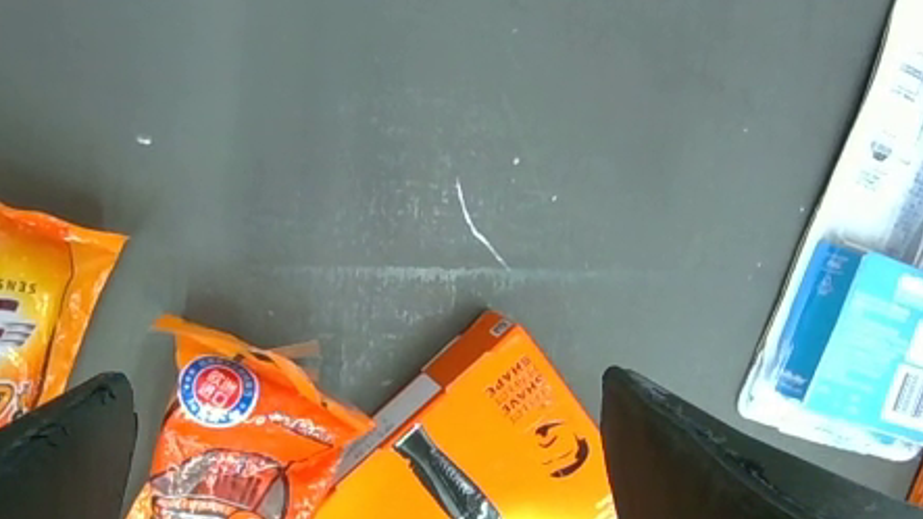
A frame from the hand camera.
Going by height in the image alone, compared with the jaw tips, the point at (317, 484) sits lower.
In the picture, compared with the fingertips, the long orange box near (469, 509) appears lower.
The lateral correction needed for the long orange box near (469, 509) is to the right.
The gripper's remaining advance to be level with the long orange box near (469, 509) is 4.6 centimeters.
